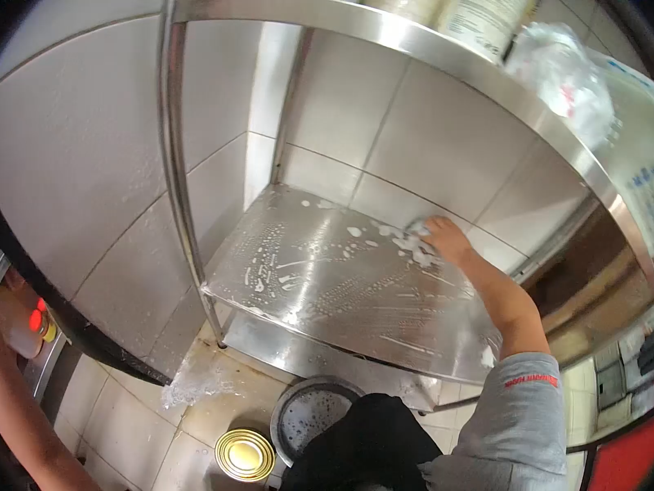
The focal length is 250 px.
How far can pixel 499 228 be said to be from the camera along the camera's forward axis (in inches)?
20.51

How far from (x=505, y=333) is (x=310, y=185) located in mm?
523

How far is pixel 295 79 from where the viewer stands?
0.402m

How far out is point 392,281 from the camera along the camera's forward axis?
0.509m

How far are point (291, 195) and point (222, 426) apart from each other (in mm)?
677

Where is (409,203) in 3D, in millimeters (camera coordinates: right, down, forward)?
(195, -101, 570)

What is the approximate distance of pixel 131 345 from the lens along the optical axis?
365 millimetres

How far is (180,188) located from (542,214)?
0.716 meters

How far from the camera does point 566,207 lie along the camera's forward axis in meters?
0.396

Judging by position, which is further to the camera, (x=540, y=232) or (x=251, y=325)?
(x=251, y=325)

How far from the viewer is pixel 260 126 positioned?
1.675 ft

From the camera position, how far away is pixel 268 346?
679mm

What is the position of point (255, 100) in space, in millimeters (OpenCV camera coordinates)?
(-160, -325, 481)

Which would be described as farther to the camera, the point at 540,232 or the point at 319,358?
the point at 319,358

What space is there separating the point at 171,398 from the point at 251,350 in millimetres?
314

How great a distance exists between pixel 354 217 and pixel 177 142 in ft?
1.528

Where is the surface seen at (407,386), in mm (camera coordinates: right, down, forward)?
(259, 453, 691)

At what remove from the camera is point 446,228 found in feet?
1.744

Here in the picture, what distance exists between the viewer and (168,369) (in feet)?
1.763

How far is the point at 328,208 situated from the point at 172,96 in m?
0.473
